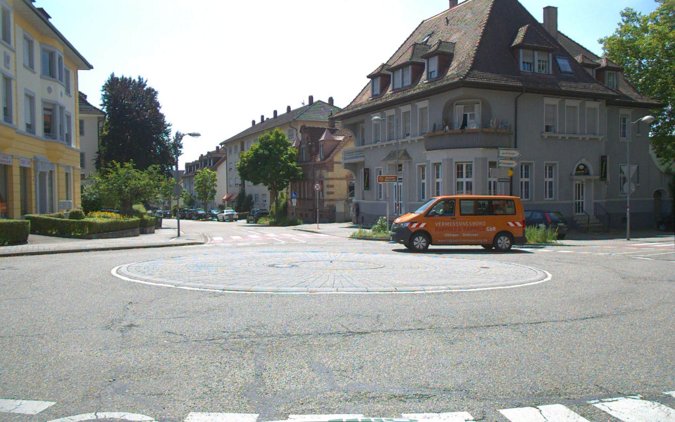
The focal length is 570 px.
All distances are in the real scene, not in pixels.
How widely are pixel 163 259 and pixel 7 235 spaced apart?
27.7 feet

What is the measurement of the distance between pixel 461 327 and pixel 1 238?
18.9 metres

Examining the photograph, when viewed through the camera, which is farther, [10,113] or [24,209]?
[24,209]

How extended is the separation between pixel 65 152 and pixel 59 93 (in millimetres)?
3603

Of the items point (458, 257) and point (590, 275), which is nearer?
point (590, 275)

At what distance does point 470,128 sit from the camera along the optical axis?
34.3 m

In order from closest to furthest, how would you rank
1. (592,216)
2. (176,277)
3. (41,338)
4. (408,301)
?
(41,338)
(408,301)
(176,277)
(592,216)

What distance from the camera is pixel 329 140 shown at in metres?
54.2

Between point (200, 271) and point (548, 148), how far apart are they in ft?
93.2

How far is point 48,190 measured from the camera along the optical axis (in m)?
34.2

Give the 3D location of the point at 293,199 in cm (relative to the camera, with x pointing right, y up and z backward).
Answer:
(-457, 74, -5266)

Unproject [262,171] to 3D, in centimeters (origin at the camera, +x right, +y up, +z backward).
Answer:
(-782, 337, -5476)

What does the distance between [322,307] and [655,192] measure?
42.4m

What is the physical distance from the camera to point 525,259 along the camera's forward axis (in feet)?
54.8

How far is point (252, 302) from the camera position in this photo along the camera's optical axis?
27.1 ft

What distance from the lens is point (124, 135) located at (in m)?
53.8

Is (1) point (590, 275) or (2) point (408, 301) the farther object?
(1) point (590, 275)

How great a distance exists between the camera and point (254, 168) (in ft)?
180

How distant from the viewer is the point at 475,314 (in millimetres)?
7633

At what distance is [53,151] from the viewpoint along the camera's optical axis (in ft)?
113

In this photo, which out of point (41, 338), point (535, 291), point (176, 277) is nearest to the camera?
point (41, 338)

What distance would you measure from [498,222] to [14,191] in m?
23.6

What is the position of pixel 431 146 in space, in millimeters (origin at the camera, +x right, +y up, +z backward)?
(5283, 3479, -33966)
